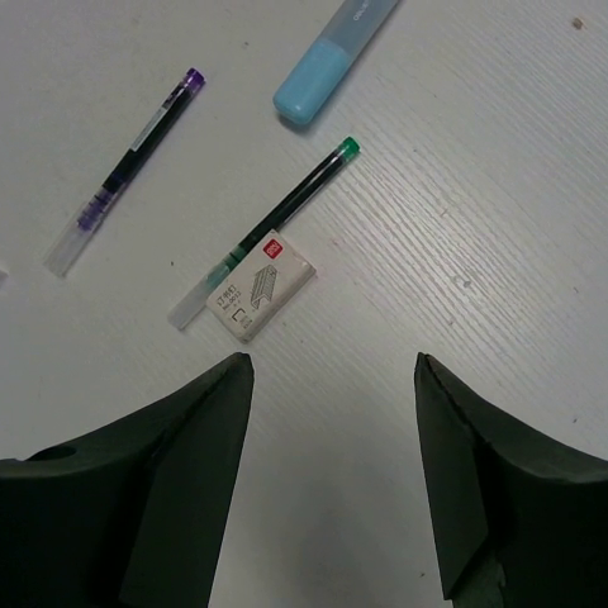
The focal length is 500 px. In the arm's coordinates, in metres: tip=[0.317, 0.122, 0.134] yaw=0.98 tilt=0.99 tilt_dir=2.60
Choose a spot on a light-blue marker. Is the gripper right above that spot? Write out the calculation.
Light-blue marker: at (321, 70)
Going straight down, the gripper lands at: (358, 364)
Error right in the picture ≈ -0.020 m
Error up in the picture ≈ 0.157 m
Picture right, in the arm's axes = (cos(yaw), sin(yaw)) = (cos(0.98), sin(0.98)) = (0.557, 0.830)
Picture up, in the arm's axes = (-sin(yaw), cos(yaw)) = (-0.830, 0.557)
Move = error right × picture right + error up × picture up = -0.020 × (0.557, 0.830) + 0.157 × (-0.830, 0.557) = (-0.141, 0.071) m
New position = tip + move = (0.317, 0.122) + (-0.141, 0.071) = (0.176, 0.193) m
Distance to move = √((-0.141)² + 0.071²) = 0.158 m
Lined up (within 0.02 m)? 0.158 ≥ 0.02, so no
